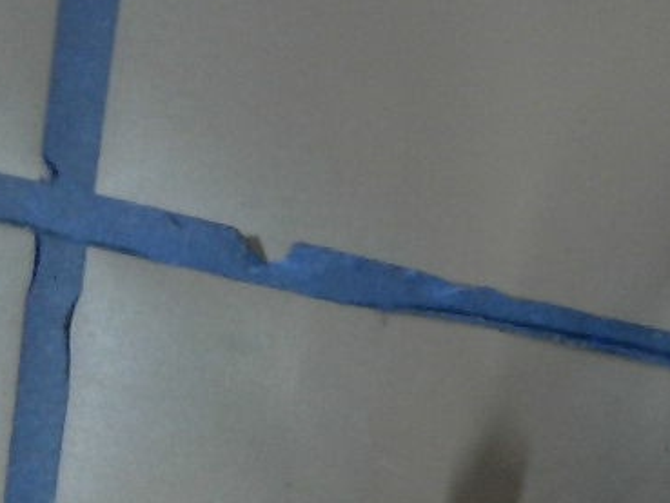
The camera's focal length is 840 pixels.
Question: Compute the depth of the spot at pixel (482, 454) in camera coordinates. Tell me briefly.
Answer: The estimated depth of the spot at pixel (482, 454) from the camera is 16 centimeters.

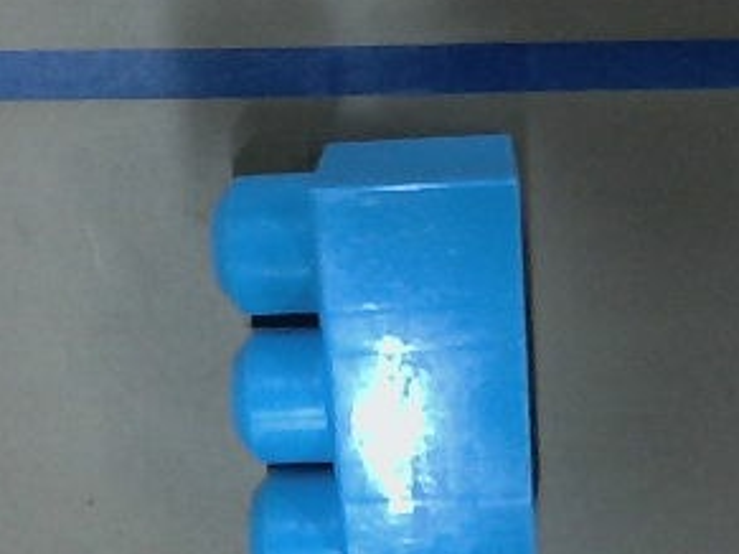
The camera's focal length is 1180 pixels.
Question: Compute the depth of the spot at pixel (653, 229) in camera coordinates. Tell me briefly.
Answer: The estimated depth of the spot at pixel (653, 229) from the camera is 23 centimeters.

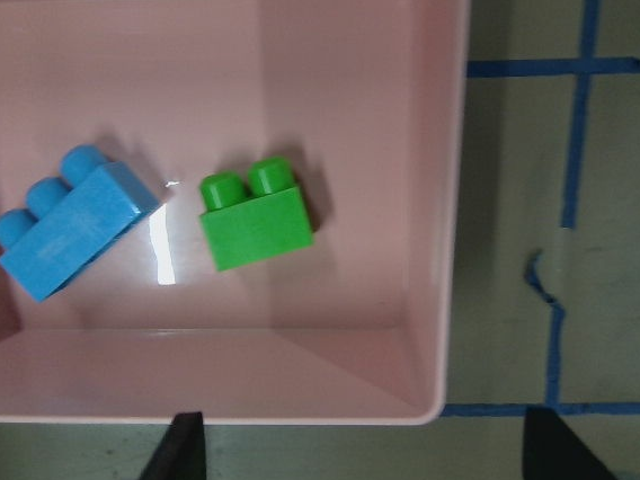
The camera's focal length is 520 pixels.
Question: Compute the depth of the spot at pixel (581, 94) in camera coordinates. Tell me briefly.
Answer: The estimated depth of the spot at pixel (581, 94) from the camera is 34 centimeters.

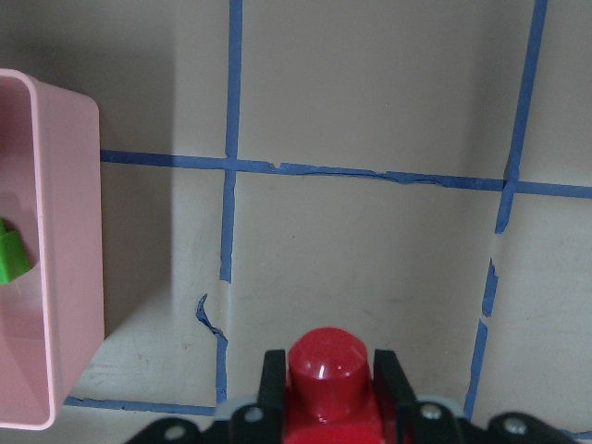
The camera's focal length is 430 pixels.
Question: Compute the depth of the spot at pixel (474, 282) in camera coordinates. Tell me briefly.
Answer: The estimated depth of the spot at pixel (474, 282) from the camera is 38 centimeters.

